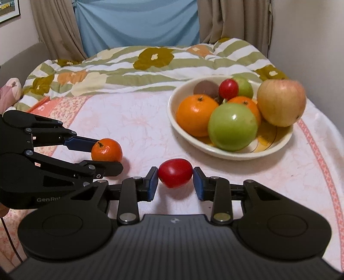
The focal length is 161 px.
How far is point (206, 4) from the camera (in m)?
0.882
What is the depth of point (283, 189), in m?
0.156
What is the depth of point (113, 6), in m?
1.020
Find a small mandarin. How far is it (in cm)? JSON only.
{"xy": [107, 150], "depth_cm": 16.7}
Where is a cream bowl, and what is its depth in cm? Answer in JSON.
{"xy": [215, 151], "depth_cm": 16.8}
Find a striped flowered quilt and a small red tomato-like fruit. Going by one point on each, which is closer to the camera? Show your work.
Striped flowered quilt: pixel (150, 64), depth ~ 83.4 cm
Small red tomato-like fruit: pixel (175, 172), depth ~ 13.3 cm
Comparison: 13.3 < 83.4
Answer: small red tomato-like fruit
